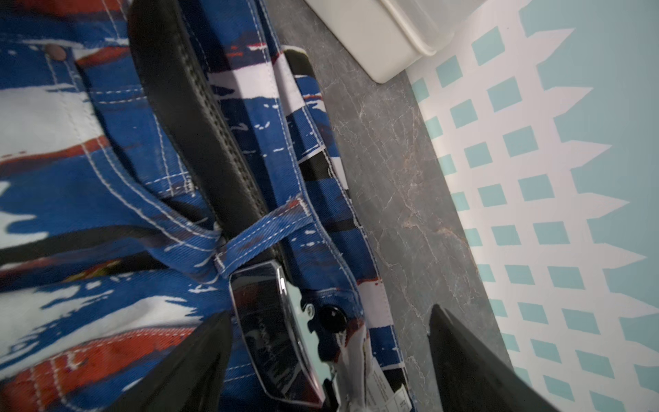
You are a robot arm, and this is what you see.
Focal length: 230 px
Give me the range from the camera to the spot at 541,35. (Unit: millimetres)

267 millimetres.

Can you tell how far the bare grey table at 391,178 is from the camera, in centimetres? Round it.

29 centimetres.

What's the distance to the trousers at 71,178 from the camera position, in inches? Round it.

4 inches.

